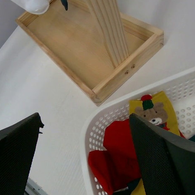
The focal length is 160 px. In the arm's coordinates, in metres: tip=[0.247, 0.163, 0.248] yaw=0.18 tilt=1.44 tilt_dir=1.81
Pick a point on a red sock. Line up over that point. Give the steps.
Red sock: pixel (118, 154)
Spot straight below the gripper: (124, 153)
Error right in the image ≈ -0.015 m
Error up in the image ≈ 0.002 m
Image right, in the arm's axes = (cos(yaw), sin(yaw)) = (cos(0.18), sin(0.18)) = (0.984, 0.179)
Image up, in the arm's axes = (-sin(yaw), cos(yaw)) = (-0.179, 0.984)
Move = error right × image right + error up × image up = -0.015 × (0.984, 0.179) + 0.002 × (-0.179, 0.984) = (-0.015, -0.001) m
New position = tip + move = (0.247, 0.163) + (-0.015, -0.001) = (0.232, 0.162) m
Distance to move = √((-0.015)² + (-0.001)²) = 0.015 m
Lined up before moving (within 0.02 m)? 0.015 < 0.02, so yes
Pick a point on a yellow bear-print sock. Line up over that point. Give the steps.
Yellow bear-print sock: pixel (153, 112)
Spot straight below the gripper: (124, 153)
Error right in the image ≈ 0.062 m
Error up in the image ≈ 0.060 m
Image right, in the arm's axes = (cos(yaw), sin(yaw)) = (cos(0.18), sin(0.18)) = (0.984, 0.179)
Image up, in the arm's axes = (-sin(yaw), cos(yaw)) = (-0.179, 0.984)
Move = error right × image right + error up × image up = 0.062 × (0.984, 0.179) + 0.060 × (-0.179, 0.984) = (0.050, 0.070) m
New position = tip + move = (0.247, 0.163) + (0.050, 0.070) = (0.297, 0.233) m
Distance to move = √(0.050² + 0.070²) = 0.086 m
Lined up before moving (within 0.02 m)? 0.086 ≥ 0.02, so no
